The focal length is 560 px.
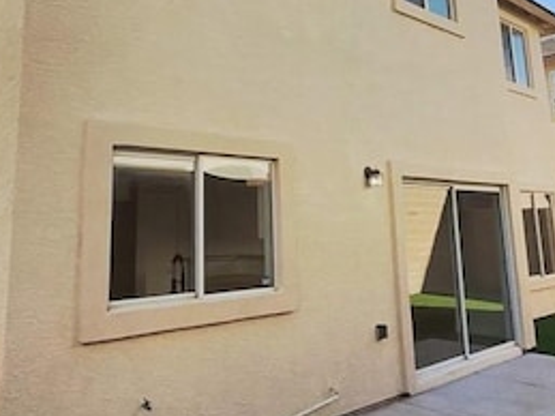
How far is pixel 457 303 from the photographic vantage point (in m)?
9.96

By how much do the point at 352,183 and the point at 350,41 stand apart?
2032 mm

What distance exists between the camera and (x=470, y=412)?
783cm

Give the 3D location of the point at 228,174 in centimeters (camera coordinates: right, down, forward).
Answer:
(-57, -41, 621)

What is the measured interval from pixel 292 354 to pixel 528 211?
9852 mm

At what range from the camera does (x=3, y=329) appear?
4.62 meters

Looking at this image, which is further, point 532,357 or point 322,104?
point 532,357

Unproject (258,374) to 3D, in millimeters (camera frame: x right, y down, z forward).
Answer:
(-238, 1727, 6431)

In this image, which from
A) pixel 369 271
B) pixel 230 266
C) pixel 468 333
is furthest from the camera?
pixel 468 333

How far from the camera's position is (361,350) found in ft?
25.5

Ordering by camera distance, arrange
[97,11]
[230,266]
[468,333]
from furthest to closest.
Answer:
[468,333] > [230,266] > [97,11]

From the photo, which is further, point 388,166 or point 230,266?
point 388,166

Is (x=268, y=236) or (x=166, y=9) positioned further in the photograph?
(x=268, y=236)

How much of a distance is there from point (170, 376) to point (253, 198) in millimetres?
2074

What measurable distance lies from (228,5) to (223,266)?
2960mm

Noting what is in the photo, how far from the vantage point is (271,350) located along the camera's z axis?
21.5 ft

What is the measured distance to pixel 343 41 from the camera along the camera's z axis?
7696 millimetres

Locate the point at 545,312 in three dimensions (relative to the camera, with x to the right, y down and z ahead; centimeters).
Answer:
(648, 236, 1472)

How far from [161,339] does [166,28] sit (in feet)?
10.2

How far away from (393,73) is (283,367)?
4.61 m

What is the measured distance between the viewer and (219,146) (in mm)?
5963

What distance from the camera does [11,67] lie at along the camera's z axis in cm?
479

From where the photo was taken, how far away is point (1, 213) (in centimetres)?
479
